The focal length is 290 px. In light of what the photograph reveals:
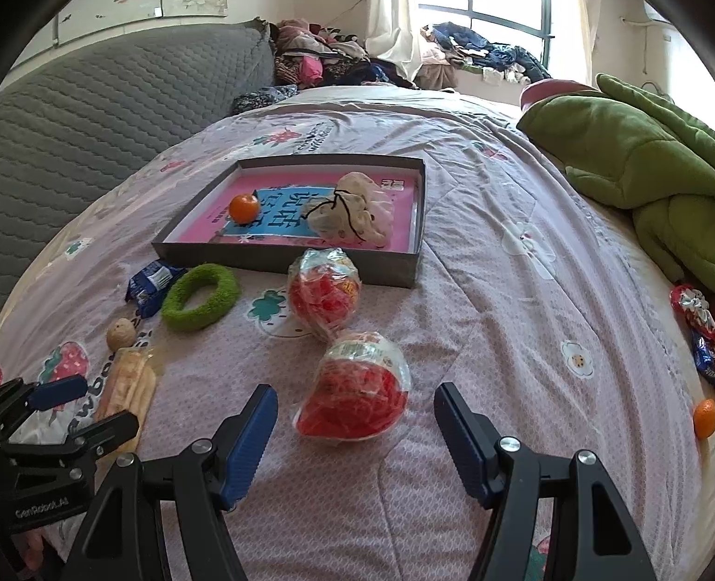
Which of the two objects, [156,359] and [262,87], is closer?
[156,359]

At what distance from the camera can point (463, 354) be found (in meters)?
0.19

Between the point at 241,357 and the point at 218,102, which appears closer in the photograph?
the point at 241,357

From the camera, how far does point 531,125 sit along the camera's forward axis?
53.7 centimetres

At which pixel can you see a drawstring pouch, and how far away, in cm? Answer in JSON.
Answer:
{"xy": [351, 215], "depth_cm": 25.5}

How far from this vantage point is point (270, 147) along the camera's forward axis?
51.9cm

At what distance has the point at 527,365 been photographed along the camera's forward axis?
170 mm

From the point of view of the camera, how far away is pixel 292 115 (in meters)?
0.72

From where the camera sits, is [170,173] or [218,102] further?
[218,102]

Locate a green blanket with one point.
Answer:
(639, 143)

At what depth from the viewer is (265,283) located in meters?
0.25

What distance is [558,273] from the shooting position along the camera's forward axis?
9.44 inches

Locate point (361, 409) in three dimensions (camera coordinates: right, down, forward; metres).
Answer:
(0.002, 0.055, 0.124)

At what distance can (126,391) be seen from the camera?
0.453 feet

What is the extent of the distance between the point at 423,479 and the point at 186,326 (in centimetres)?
20.3

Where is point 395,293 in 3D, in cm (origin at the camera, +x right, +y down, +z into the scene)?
(3.2, 0.2, 23.5)

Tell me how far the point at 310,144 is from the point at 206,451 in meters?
0.56

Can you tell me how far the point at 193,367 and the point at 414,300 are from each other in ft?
0.59

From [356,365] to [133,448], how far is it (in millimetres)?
166
